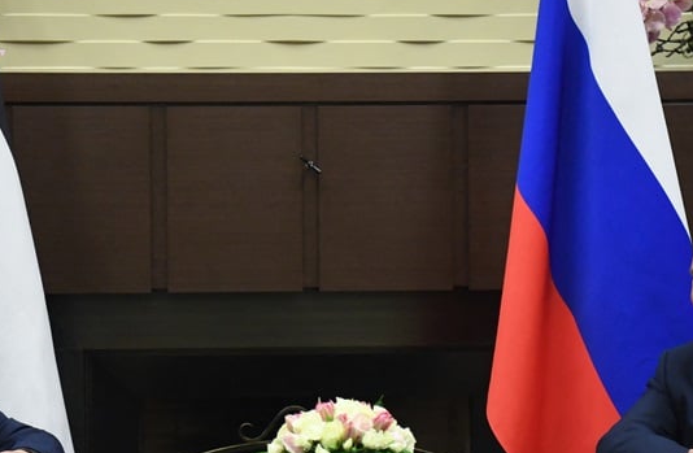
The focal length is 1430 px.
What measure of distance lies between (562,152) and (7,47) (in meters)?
1.80

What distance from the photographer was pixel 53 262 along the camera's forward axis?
4066 millimetres

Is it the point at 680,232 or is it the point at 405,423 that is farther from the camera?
the point at 405,423

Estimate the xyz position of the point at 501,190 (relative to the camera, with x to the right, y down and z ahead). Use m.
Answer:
(0.45, -0.10, 4.16)

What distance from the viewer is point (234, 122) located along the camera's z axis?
4.12m

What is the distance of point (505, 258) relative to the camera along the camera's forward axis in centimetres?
415

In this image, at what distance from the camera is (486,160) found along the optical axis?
416cm

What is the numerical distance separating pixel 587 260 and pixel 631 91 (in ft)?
1.53

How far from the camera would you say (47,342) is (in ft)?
12.1

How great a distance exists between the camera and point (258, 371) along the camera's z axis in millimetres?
4310

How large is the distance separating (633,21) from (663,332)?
0.84 metres

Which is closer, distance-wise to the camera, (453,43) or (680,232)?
(680,232)

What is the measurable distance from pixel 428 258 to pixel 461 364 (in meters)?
0.38

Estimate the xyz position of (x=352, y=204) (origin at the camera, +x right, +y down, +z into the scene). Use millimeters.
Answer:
(17, -63, 4135)

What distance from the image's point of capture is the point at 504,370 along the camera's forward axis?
150 inches

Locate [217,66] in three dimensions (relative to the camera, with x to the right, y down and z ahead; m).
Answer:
(-0.41, -0.51, 4.57)

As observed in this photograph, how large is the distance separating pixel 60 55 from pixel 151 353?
3.38ft

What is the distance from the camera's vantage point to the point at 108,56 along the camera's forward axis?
4556mm

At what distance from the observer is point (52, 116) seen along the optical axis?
13.4 ft

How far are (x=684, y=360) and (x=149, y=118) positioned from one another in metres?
1.69
